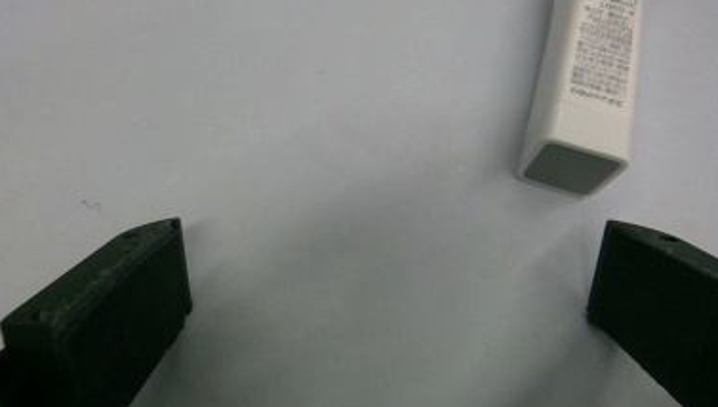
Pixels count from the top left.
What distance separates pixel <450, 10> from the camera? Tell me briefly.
Somewhere near 144mm.
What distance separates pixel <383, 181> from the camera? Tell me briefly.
Somewhere near 115mm.
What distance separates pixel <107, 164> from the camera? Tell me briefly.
Somewhere near 117mm.
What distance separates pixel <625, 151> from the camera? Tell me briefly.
Somewhere near 96mm.
